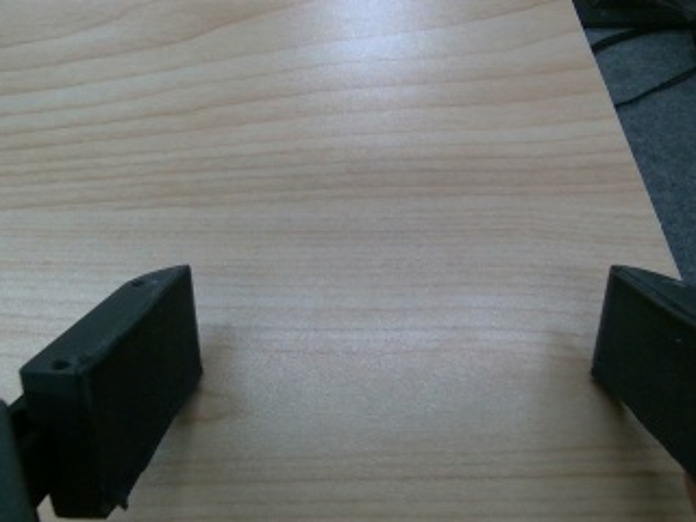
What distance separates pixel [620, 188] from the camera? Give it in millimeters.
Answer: 123 millimeters
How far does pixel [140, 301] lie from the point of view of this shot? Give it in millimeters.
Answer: 73 millimeters
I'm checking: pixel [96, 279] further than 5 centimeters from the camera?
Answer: Yep
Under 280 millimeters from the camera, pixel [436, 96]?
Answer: Yep
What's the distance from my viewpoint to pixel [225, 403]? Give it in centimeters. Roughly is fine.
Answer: 10 centimeters
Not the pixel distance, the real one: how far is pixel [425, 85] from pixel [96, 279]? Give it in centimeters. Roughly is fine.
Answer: 10 centimeters
